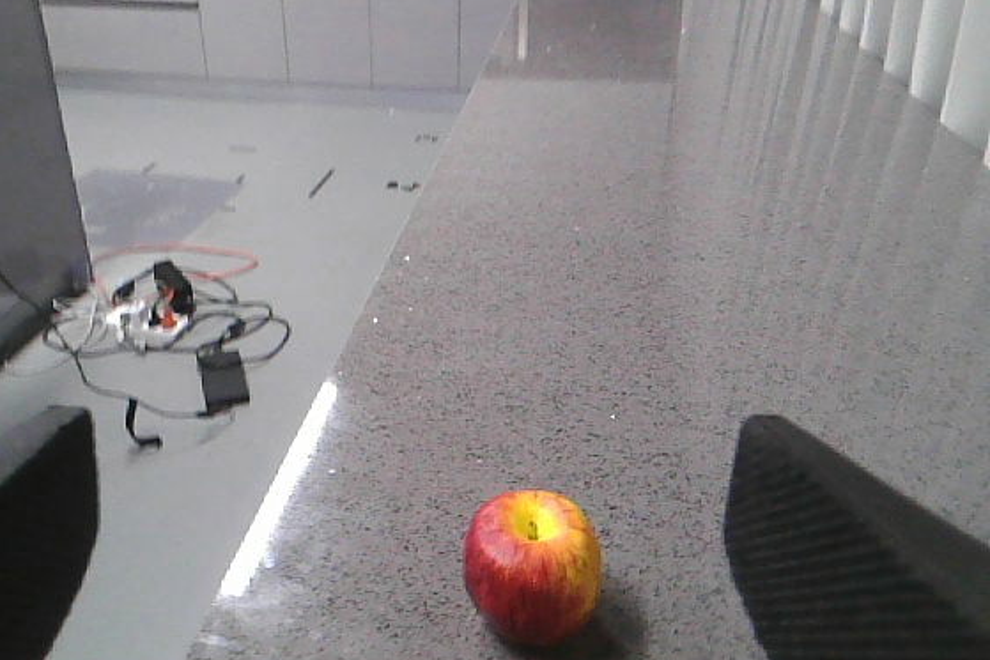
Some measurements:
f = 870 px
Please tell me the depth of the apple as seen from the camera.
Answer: 428 millimeters
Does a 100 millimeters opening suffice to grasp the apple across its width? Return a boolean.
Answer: True
